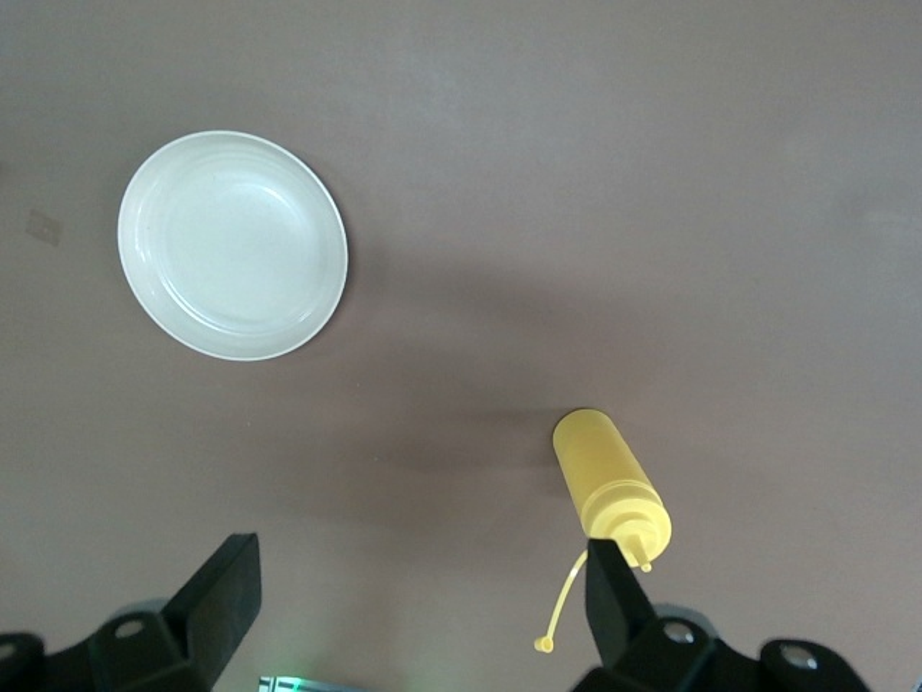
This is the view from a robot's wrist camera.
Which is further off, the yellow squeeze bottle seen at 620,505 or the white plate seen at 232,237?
white plate

